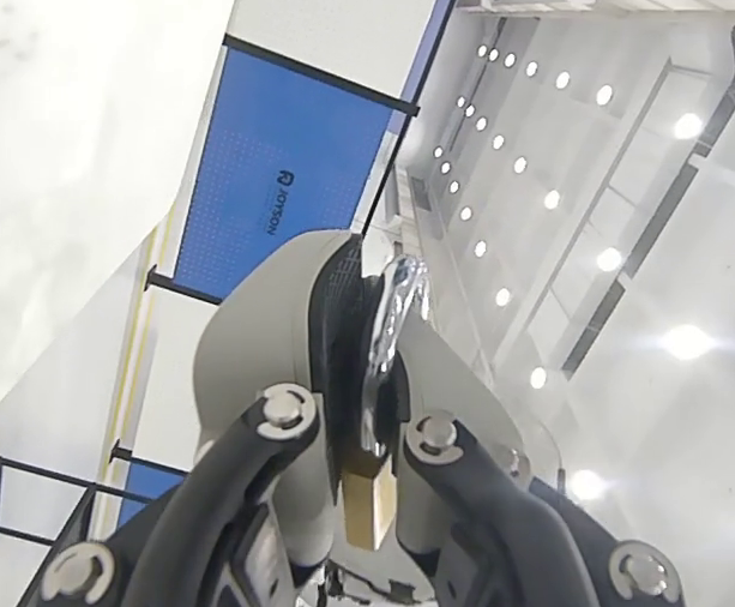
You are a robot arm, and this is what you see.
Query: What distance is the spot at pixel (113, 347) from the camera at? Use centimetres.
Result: Looks like 357.2 centimetres.
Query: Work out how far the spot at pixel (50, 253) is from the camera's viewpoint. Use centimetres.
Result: The spot at pixel (50, 253) sits about 38.1 centimetres away.
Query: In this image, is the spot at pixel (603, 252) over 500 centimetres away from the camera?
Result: yes
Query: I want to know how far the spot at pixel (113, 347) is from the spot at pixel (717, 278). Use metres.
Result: About 8.139 metres, straight-line.
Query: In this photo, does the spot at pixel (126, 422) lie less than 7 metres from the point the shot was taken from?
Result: yes
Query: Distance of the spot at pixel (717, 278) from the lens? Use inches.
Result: Its depth is about 321.7 inches.
